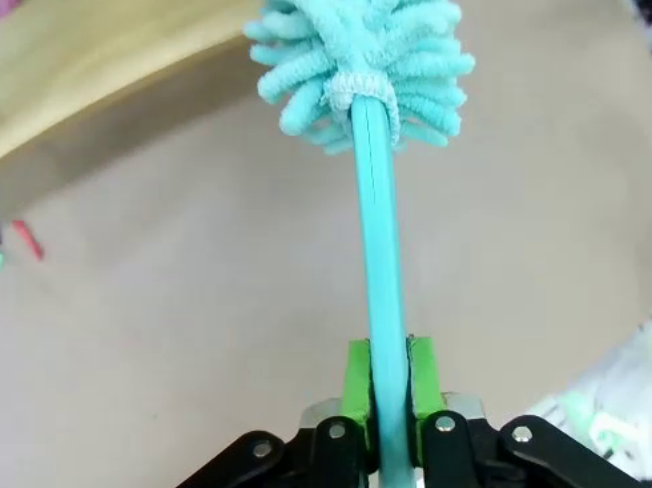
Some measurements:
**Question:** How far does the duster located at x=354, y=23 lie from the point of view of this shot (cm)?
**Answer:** roughly 12.4 centimetres

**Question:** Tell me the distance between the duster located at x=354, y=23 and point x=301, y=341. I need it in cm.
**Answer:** roughly 34.7 centimetres

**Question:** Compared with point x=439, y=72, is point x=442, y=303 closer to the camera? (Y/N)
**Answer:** N

